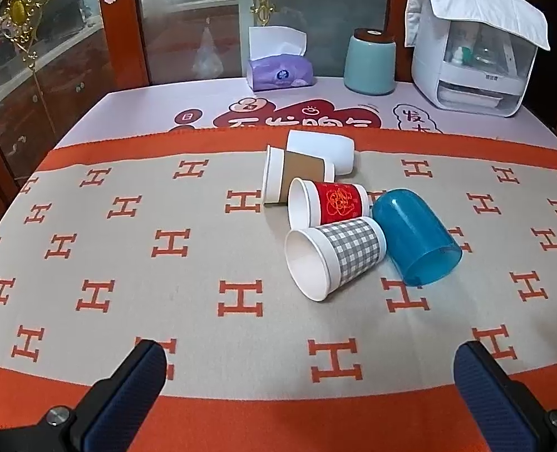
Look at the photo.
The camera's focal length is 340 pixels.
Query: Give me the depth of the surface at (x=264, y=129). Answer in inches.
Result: 23.0 in
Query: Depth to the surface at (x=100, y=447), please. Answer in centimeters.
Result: 6.5 cm
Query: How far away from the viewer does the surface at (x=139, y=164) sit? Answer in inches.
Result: 20.8 in
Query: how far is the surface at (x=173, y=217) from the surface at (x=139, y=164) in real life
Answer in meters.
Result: 0.159 m
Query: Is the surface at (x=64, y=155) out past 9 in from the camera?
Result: Yep
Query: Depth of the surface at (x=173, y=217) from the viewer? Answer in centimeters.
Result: 43.5 cm
